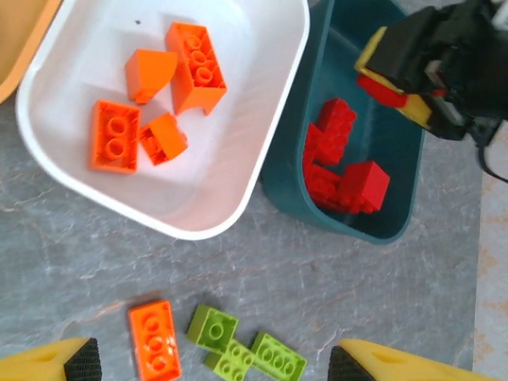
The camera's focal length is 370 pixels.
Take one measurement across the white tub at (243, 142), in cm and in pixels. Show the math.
Physical span ~ 16.6 cm
Edge pixels: (43, 42), (274, 127)
Span in pixels = sqrt((274 - 43)**2 + (127 - 42)**2) = 246 px
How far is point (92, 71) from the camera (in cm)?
28.0
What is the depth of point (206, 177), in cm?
32.0
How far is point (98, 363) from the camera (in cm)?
9.4
